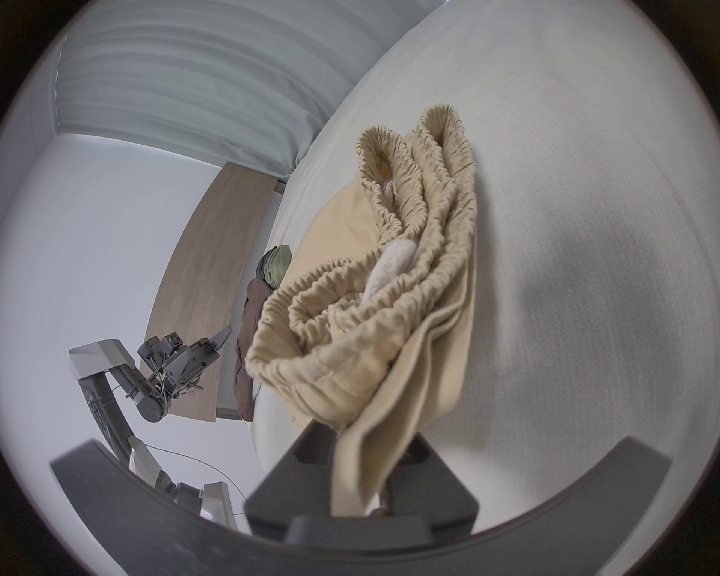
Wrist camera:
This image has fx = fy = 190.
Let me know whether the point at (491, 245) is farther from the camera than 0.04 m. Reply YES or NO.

YES

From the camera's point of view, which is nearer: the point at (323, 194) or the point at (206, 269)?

the point at (323, 194)

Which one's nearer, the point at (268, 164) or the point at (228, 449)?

the point at (228, 449)

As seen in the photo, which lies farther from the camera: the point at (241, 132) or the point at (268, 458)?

the point at (241, 132)

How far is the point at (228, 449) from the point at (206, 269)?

0.899 m

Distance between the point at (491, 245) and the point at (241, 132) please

1.470 m

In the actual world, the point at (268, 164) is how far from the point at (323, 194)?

1.125 m

